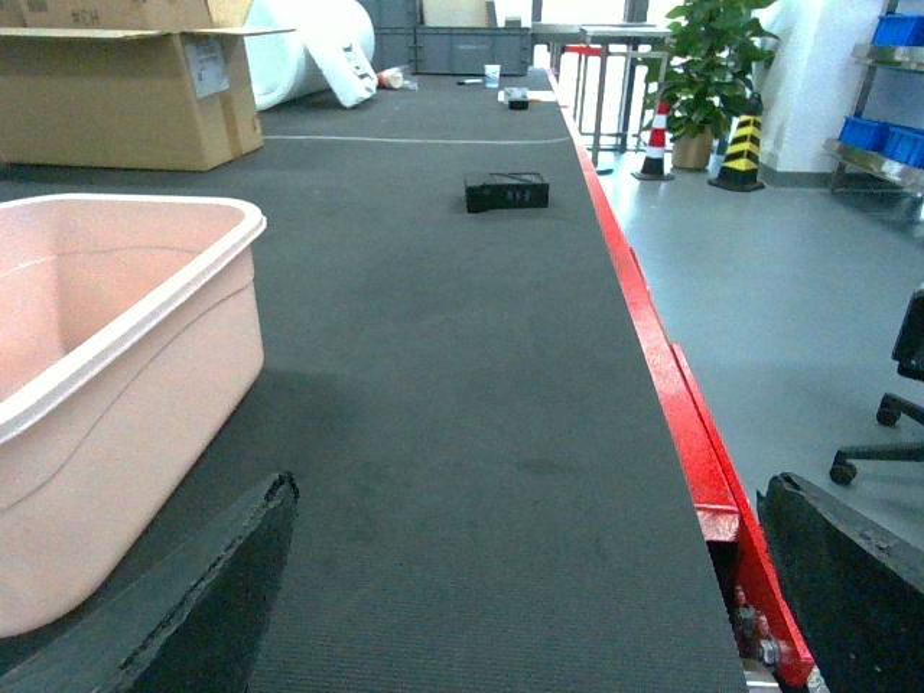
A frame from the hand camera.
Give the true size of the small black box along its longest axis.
0.139 m

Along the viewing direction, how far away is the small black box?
0.942 m

